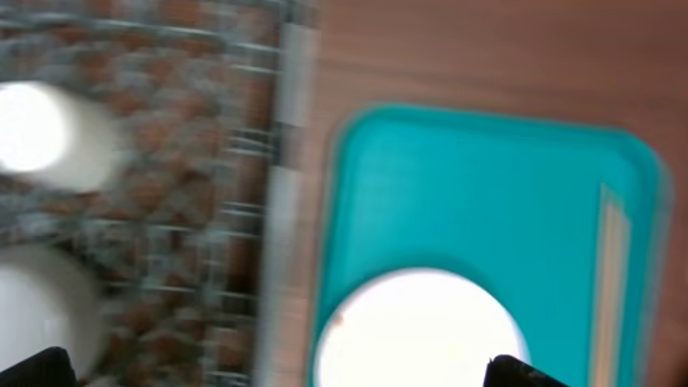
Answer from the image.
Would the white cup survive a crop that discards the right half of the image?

Yes.

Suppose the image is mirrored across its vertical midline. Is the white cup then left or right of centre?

Right.

